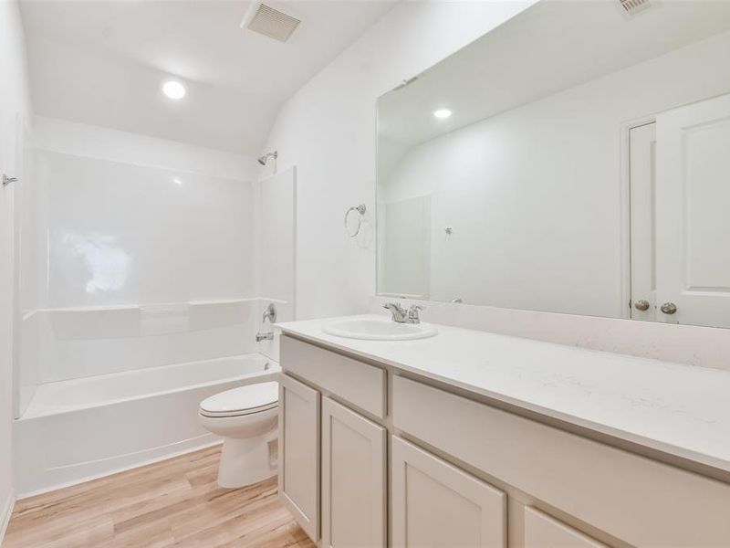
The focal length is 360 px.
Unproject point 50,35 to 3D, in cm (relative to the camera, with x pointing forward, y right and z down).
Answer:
(216, -183, -139)

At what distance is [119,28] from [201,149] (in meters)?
1.08

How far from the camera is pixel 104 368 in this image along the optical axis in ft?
8.87

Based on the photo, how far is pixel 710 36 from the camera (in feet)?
3.05

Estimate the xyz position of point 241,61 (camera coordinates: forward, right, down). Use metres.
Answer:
(2.42, -0.82, -1.41)

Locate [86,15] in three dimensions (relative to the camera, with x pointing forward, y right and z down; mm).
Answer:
(2022, -1520, -1414)

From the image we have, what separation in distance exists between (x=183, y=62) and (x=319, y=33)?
993 mm

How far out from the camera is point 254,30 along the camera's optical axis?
2.08 meters

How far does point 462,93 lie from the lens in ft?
5.18

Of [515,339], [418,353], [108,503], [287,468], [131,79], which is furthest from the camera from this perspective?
[131,79]

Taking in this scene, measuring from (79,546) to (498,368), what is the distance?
1882mm

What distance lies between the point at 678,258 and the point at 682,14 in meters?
0.68

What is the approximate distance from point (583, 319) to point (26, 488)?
2721mm

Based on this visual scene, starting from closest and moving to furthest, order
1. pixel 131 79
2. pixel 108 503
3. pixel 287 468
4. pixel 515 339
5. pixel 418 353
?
pixel 418 353 < pixel 515 339 < pixel 287 468 < pixel 108 503 < pixel 131 79

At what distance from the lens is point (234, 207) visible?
3.33 meters

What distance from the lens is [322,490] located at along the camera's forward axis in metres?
1.32

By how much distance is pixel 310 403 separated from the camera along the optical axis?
139 centimetres

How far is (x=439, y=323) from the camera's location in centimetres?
164

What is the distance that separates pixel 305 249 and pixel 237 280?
1.04m

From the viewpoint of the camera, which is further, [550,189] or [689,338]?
[550,189]

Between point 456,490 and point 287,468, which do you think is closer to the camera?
point 456,490

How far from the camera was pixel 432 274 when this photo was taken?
1705mm

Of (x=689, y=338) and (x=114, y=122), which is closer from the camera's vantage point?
(x=689, y=338)
